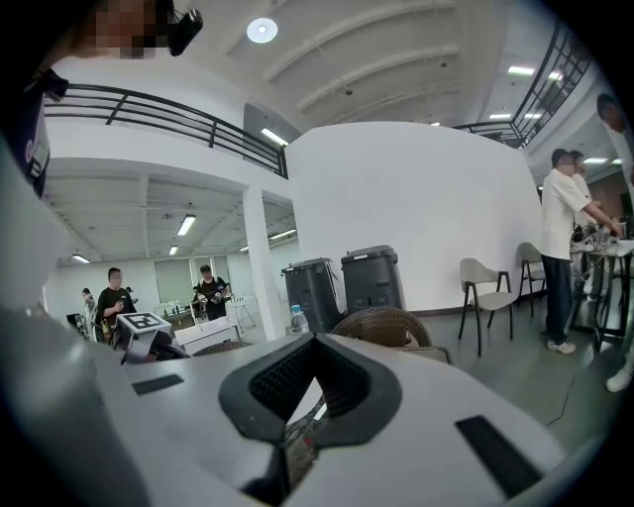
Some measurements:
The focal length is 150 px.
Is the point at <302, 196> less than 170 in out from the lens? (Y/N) Y
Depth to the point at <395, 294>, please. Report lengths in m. about 1.288 m
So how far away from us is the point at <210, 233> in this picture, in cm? about 354.9 cm
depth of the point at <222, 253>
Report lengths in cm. about 493.7 cm
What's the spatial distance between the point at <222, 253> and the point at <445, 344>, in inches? about 243.2 in
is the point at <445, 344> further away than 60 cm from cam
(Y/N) Y
